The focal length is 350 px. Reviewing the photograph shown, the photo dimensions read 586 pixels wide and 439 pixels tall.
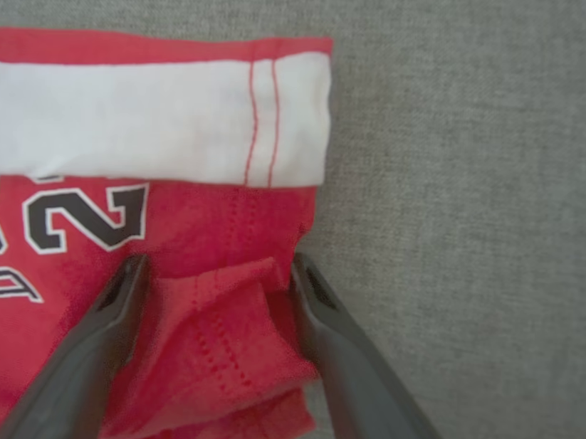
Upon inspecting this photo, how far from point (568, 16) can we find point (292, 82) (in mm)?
77

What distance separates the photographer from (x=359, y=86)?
0.10 metres

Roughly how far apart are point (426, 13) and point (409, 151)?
38 millimetres

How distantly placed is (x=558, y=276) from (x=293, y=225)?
0.07 meters

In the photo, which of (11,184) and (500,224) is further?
(500,224)

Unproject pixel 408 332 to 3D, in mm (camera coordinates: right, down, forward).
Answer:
(29, 29, 95)

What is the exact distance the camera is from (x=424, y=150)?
97 millimetres

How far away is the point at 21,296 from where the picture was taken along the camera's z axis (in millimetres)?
81

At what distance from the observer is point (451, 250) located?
9.6cm

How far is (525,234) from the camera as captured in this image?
3.78 inches

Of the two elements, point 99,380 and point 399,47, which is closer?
point 99,380

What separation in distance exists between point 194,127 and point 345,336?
0.06 meters

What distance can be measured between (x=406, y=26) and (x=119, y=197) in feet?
0.29

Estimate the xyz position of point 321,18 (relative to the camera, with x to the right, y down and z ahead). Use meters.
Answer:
(0.008, -0.055, 0.099)

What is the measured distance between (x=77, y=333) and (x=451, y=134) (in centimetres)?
10.2

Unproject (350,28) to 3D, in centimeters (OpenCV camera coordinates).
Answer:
(1.5, -5.2, 9.9)

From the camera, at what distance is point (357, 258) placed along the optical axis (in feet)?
0.31

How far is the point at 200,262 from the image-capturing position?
8.7 cm

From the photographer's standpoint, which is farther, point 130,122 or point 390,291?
point 390,291

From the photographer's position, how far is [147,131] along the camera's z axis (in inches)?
2.94

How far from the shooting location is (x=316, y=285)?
0.09 metres
